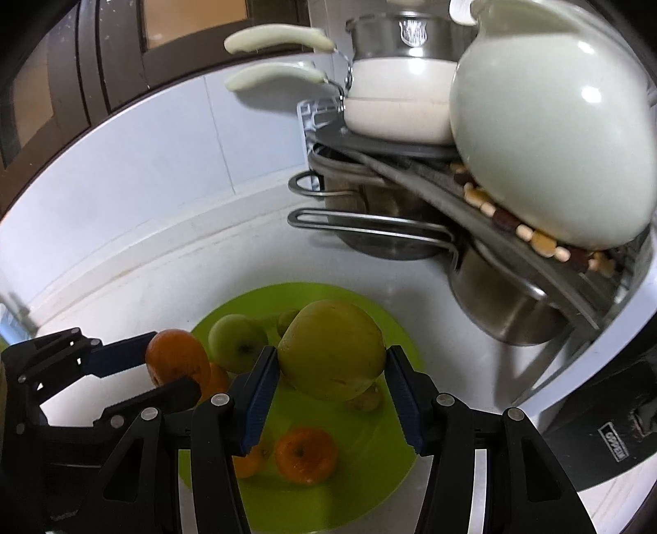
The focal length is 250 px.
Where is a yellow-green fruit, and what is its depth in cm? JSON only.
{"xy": [331, 351], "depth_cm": 9.9}
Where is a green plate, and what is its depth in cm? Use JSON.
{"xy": [375, 460], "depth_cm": 13.8}
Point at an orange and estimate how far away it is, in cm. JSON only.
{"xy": [306, 453], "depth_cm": 12.5}
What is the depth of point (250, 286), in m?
0.285
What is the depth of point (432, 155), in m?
0.175
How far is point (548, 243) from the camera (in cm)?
9.7
